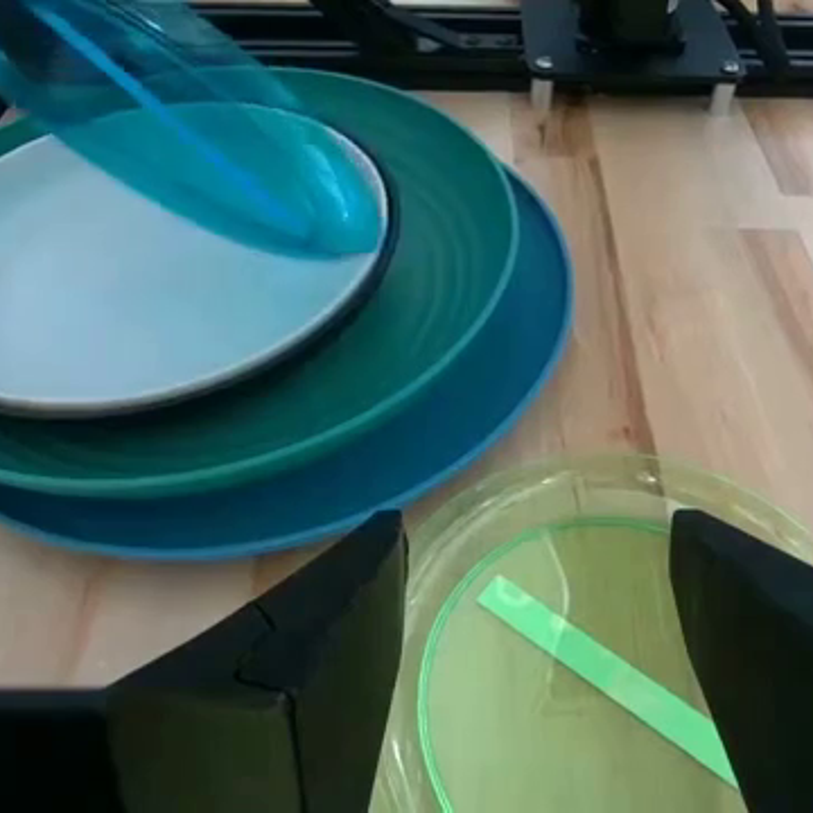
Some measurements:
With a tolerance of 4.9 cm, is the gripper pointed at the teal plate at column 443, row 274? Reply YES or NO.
YES
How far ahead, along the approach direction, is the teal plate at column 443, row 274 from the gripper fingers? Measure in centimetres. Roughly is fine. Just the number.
19
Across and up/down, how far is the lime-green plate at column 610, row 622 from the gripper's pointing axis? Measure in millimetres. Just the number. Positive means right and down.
[28, 85]
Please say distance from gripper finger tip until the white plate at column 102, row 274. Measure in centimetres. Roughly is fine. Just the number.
26
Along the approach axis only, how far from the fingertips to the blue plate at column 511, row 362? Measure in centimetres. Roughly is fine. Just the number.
16
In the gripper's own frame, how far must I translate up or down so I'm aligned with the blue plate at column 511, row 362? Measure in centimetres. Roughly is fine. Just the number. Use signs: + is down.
2
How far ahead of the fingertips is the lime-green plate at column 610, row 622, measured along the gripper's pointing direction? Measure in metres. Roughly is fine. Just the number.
0.09
